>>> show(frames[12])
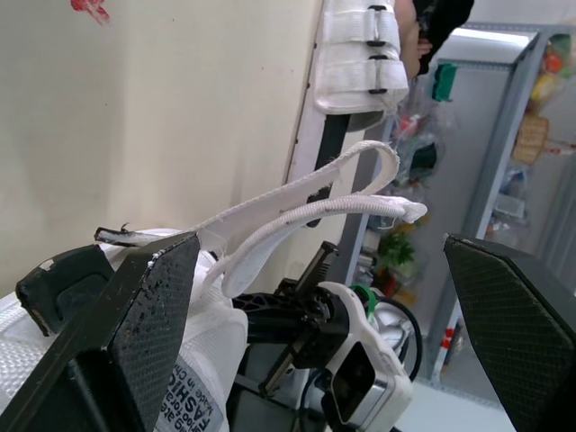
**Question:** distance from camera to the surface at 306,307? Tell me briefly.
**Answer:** It's 24 cm away.

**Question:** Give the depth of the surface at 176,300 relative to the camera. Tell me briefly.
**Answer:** The depth is 9 cm.

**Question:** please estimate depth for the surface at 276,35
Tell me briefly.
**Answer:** The camera is 24 cm from the surface at 276,35.

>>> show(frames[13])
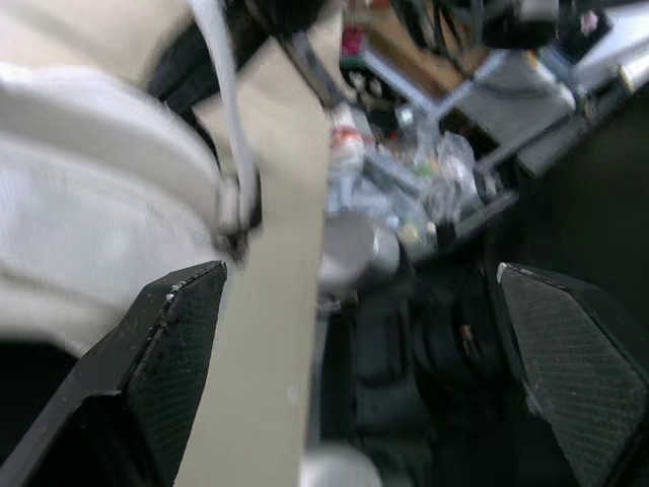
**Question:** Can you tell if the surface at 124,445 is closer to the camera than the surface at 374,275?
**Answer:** Yes

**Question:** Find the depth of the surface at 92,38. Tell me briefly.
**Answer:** 20 cm, roughly.

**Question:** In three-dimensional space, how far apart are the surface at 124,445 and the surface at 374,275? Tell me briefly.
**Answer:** Looks like 37 cm.

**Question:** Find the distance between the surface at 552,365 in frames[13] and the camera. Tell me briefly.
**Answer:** I'd say 8 cm.

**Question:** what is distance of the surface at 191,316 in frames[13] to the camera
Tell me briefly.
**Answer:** Its depth is about 8 cm.

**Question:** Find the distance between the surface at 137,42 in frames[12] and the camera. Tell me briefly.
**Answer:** I'd say 14 cm.

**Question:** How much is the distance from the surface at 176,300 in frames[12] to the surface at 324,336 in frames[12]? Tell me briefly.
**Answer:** I'd say 16 cm.

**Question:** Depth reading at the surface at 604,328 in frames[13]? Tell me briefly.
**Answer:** Looks like 7 cm.

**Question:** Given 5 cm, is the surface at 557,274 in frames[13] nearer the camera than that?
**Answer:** No

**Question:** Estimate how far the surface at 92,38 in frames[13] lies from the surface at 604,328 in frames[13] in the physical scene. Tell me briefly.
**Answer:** Close to 24 cm.

